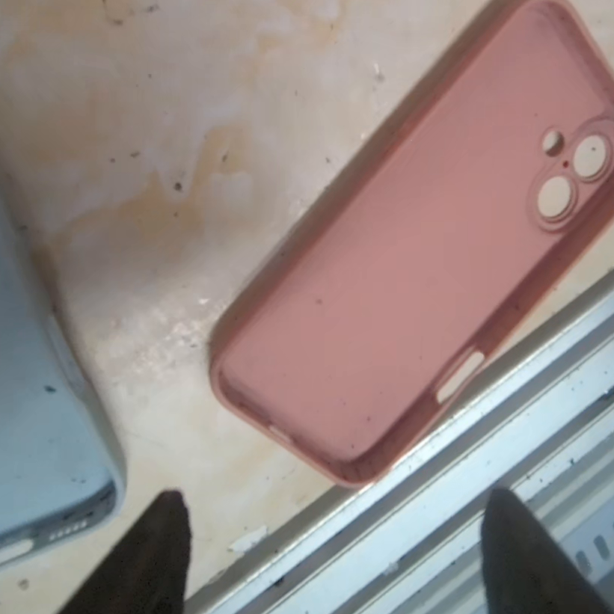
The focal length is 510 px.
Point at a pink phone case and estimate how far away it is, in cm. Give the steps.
Location: (426, 253)
Edge pixels: (268, 434), (601, 55)
Size in the image = √((601 - 268)² + (434 - 55)²) = 505 px
True size ≈ 15.3 cm
Distance = focal length × true size / size in the image = 510 × 15.3 / 505 = 15.5 cm
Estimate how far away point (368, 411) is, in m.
0.17
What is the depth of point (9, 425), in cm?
14.1
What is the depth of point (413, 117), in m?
0.15
